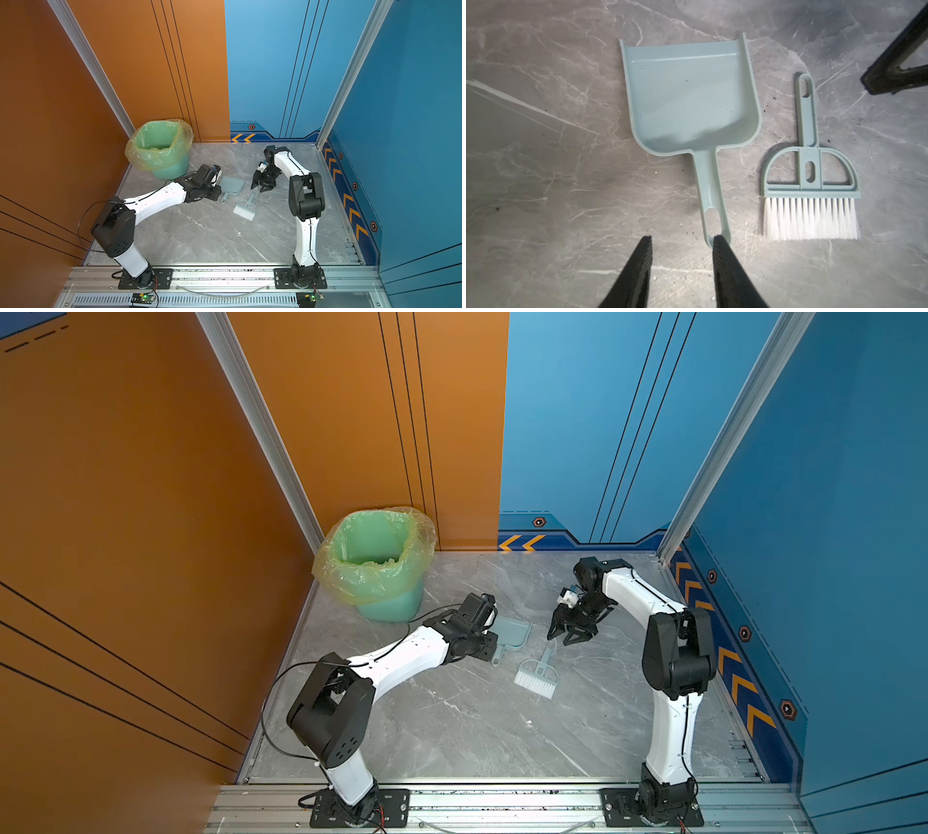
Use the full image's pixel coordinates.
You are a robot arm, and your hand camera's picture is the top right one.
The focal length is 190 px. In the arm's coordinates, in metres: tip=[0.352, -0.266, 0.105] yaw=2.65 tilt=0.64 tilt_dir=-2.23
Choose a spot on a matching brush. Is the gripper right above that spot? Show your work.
Matching brush: at (807, 179)
Going straight down, the gripper lands at: (670, 213)
Gap right in the image: about 0.149 m
Gap up in the image: about 0.027 m
Image right, in the arm's axes = (cos(yaw), sin(yaw)) = (cos(2.65), sin(2.65)) = (-0.882, 0.472)
Image up, in the arm's axes = (-sin(yaw), cos(yaw)) = (-0.472, -0.882)
Move = gap right * image right + gap up * image up = 0.149 * (-0.882, 0.472) + 0.027 * (-0.472, -0.882) = (-0.144, 0.047) m
Target = tip + move = (0.352, -0.266) + (-0.144, 0.047) = (0.208, -0.219) m
Length of the move = sqrt((-0.144)^2 + 0.047^2) = 0.151 m
Lined up (within 0.02 m)? 0.151 >= 0.02, so no
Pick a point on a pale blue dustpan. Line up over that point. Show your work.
Pale blue dustpan: at (688, 97)
Going straight down, the gripper lands at: (670, 213)
Gap right in the image: about 0.018 m
Gap up in the image: about 0.107 m
Image right, in the arm's axes = (cos(yaw), sin(yaw)) = (cos(2.65), sin(2.65)) = (-0.882, 0.472)
Image up, in the arm's axes = (-sin(yaw), cos(yaw)) = (-0.472, -0.882)
Move = gap right * image right + gap up * image up = 0.018 * (-0.882, 0.472) + 0.107 * (-0.472, -0.882) = (-0.066, -0.086) m
Target = tip + move = (0.352, -0.266) + (-0.066, -0.086) = (0.286, -0.352) m
Length of the move = sqrt((-0.066)^2 + (-0.086)^2) = 0.108 m
Already lined up (within 0.02 m)? 0.108 >= 0.02, so no
